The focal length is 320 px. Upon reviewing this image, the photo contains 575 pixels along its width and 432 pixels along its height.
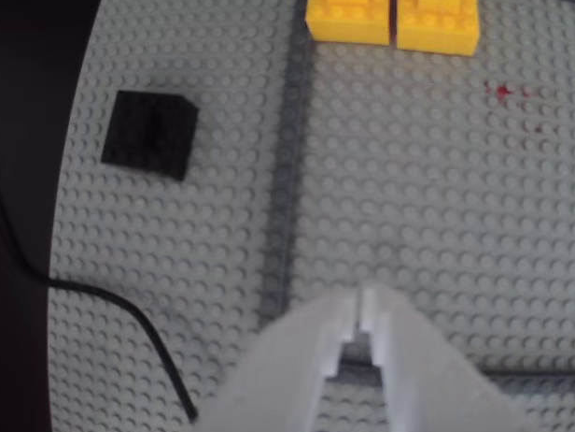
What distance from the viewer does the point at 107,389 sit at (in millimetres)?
197

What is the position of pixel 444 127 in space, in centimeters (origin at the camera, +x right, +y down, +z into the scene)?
(9.4, -5.2, 20.8)

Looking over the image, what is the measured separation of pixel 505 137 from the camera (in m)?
0.21

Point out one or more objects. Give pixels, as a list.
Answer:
- cube [151,131]

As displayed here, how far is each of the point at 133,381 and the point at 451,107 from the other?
10.31 inches

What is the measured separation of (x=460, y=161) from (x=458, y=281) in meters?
0.07

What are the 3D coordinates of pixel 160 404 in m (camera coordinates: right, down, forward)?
(-0.081, 0.120, 0.195)

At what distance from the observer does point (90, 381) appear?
19.8cm

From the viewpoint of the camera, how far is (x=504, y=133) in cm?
20.9

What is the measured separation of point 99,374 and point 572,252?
297mm

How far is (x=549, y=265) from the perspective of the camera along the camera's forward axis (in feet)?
0.64

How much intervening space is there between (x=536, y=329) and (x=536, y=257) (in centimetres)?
4.1

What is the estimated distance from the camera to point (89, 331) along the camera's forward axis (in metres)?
0.20

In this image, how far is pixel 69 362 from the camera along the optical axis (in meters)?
0.20

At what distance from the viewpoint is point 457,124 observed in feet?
0.69
